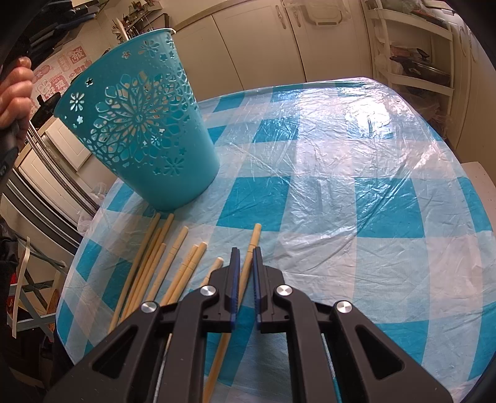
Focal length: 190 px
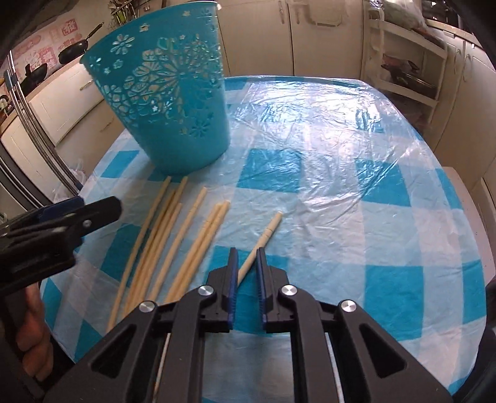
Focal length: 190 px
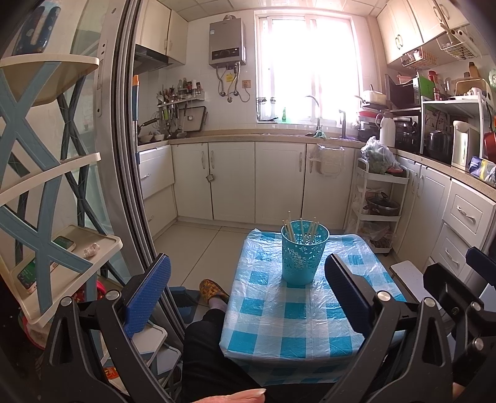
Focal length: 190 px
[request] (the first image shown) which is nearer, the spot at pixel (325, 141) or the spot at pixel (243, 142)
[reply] the spot at pixel (325, 141)
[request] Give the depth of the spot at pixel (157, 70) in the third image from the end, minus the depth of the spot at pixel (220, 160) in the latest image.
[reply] -52.6 in
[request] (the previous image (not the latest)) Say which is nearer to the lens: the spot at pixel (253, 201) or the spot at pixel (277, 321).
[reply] the spot at pixel (277, 321)
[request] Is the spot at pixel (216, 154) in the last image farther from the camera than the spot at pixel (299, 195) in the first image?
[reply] yep
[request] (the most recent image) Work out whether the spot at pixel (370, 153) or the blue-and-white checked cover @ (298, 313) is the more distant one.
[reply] the spot at pixel (370, 153)
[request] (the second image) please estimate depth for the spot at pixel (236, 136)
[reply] 8.5 in
